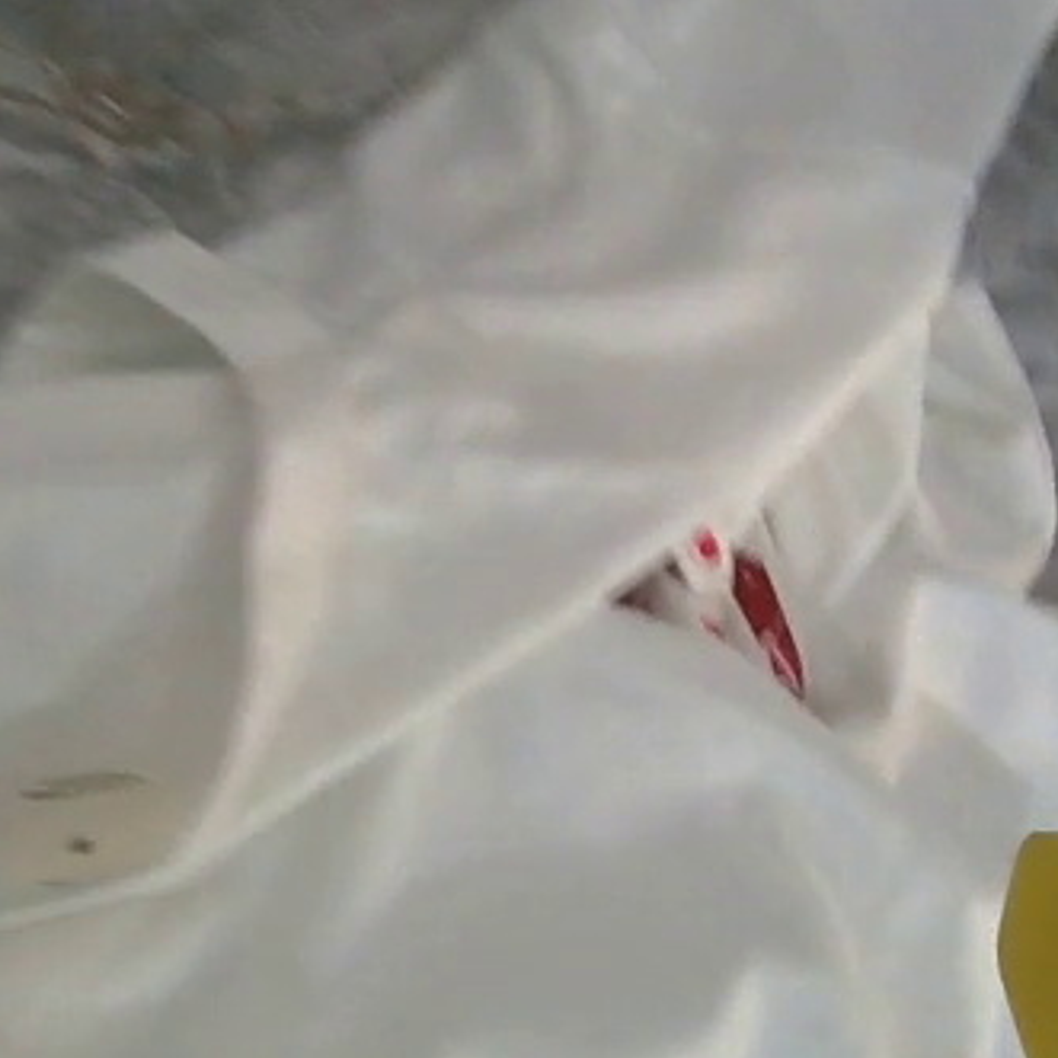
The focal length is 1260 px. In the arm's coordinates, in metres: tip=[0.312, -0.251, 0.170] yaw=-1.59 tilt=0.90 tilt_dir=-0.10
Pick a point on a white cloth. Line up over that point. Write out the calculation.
White cloth: pixel (330, 855)
Where the gripper would land: (370, 975)
Gap right in the picture ≈ -0.007 m
Gap up in the picture ≈ 0.018 m
Picture right, in the arm's axes = (cos(yaw), sin(yaw)) = (cos(-1.59), sin(-1.59)) = (-0.019, -1.000)
Picture up, in the arm's axes = (-sin(yaw), cos(yaw)) = (1.000, -0.019)
Move = gap right * picture right + gap up * picture up = -0.007 * (-0.019, -1.000) + 0.018 * (1.000, -0.019) = (0.018, 0.007) m
Goal = tip + move = (0.312, -0.251) + (0.018, 0.007) = (0.330, -0.244) m
Length of the move = sqrt(0.018^2 + 0.007^2) = 0.019 m
Lined up before moving (within 0.02 m)? 0.019 < 0.02, so yes
